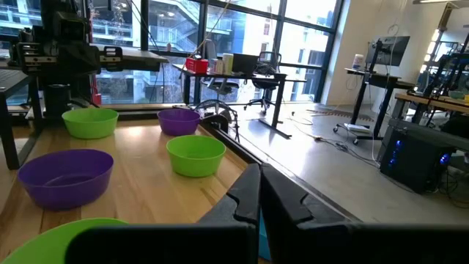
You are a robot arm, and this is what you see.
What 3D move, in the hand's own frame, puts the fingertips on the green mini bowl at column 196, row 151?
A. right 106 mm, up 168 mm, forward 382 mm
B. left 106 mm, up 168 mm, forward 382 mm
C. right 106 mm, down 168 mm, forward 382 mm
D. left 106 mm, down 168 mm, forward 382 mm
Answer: D.
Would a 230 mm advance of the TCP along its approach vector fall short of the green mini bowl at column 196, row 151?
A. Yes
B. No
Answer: A.
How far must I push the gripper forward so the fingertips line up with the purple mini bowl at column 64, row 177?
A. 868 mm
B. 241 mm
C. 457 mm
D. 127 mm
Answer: B.
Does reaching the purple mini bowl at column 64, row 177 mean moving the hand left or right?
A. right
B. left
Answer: B.
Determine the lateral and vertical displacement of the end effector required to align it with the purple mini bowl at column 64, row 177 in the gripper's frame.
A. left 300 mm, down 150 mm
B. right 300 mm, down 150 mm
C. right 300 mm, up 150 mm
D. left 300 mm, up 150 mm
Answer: A.
